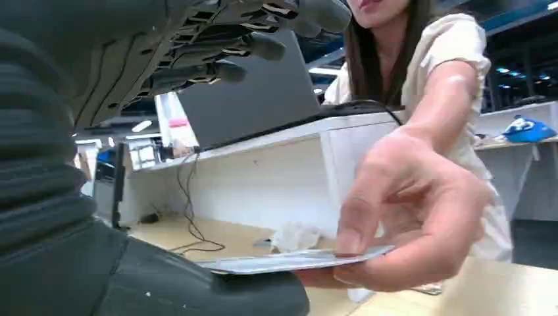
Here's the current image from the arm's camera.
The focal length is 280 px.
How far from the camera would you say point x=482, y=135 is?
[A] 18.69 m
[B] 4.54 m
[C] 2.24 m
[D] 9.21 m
[C] 2.24 m
